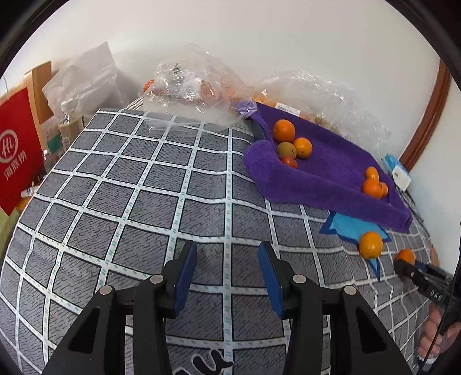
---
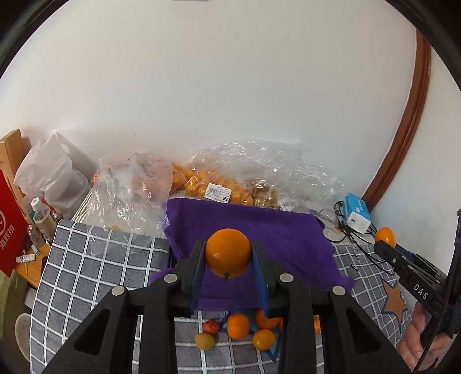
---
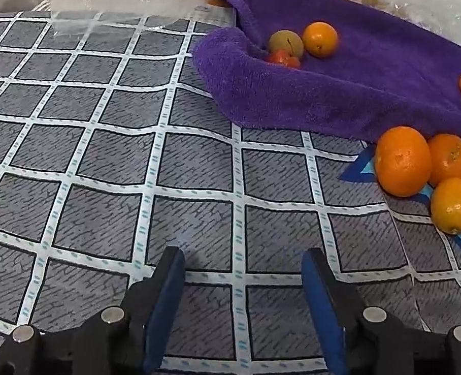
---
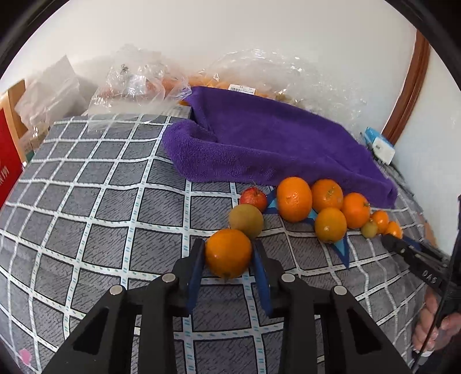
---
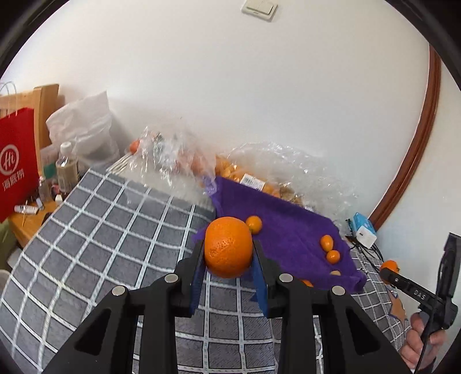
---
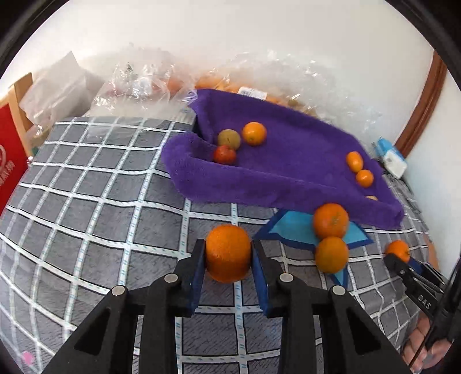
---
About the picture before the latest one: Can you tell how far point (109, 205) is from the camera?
Close to 230 mm.
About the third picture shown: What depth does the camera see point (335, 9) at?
289 mm, roughly.
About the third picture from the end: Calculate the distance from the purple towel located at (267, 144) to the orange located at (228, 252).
Roughly 178 mm in a straight line.
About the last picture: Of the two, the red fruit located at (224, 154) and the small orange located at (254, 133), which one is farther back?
I think the small orange.
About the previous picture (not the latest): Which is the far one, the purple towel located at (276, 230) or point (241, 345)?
The purple towel located at (276, 230) is further away.
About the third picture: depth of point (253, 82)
159 mm from the camera.
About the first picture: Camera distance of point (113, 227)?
Its depth is about 114 mm.
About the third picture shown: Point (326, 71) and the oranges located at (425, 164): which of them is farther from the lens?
Point (326, 71) is farther.
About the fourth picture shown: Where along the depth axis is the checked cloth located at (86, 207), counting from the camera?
Close to 119 mm.
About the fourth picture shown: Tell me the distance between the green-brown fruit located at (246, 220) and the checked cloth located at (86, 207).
About 138 mm, straight-line.
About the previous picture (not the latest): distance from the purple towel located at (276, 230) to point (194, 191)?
It's about 183 mm.
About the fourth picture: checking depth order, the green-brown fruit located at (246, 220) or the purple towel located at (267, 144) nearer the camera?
Looks like the green-brown fruit.
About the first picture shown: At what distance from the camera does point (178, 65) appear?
The depth is 250 mm.
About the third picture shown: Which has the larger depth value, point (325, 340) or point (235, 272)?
Point (235, 272) lies farther out.
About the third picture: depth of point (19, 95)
It's about 169 mm away.
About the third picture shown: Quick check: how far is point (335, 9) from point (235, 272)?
306 mm
